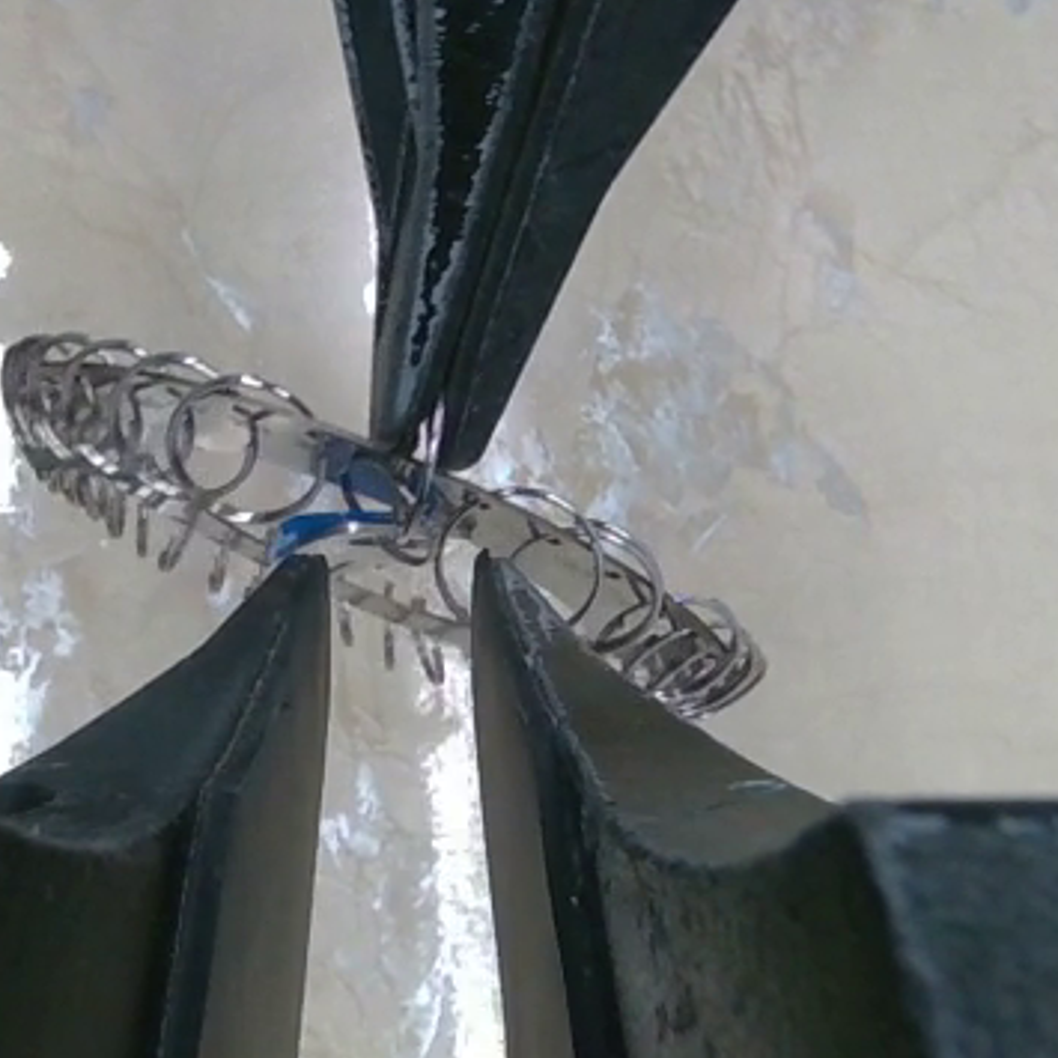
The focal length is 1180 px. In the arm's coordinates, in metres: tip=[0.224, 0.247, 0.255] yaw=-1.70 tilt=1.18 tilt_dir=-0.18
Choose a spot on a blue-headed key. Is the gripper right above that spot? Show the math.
Blue-headed key: at (335, 520)
Going straight down, the gripper lands at: (309, 712)
Gap right in the image ≈ -0.007 m, after correcting for the viewing angle (in raw pixels, the point is right of the landing spot)
Gap up in the image ≈ 0.009 m
Image right, in the arm's axes = (cos(yaw), sin(yaw)) = (cos(-1.70), sin(-1.70)) = (-0.129, -0.992)
Image up, in the arm's axes = (-sin(yaw), cos(yaw)) = (0.992, -0.129)
Move = gap right × image right + gap up × image up = -0.007 × (-0.129, -0.992) + 0.009 × (0.992, -0.129) = (0.010, 0.006) m
Target = tip + move = (0.224, 0.247) + (0.010, 0.006) = (0.234, 0.253) m
Distance to move = √(0.010² + 0.006²) = 0.012 m
Lined up (within 0.02 m)? 0.012 < 0.02, so yes
